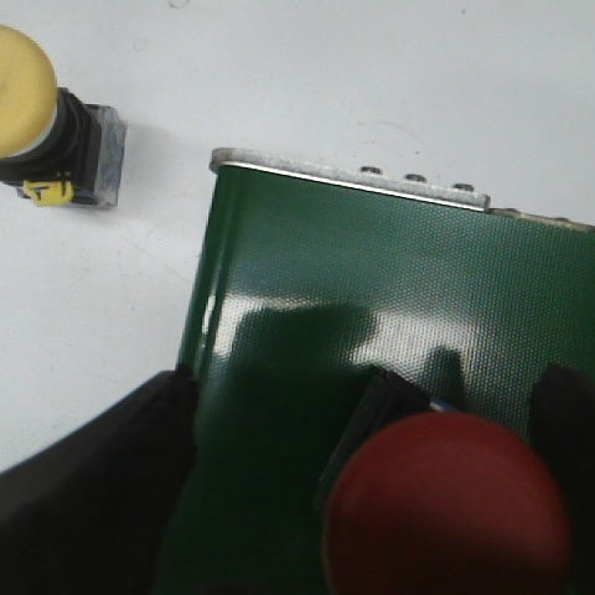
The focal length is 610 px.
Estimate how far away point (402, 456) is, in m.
0.095
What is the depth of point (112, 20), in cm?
24.6
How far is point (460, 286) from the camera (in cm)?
17.3
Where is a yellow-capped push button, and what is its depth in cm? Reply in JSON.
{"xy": [13, 77], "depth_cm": 16.5}
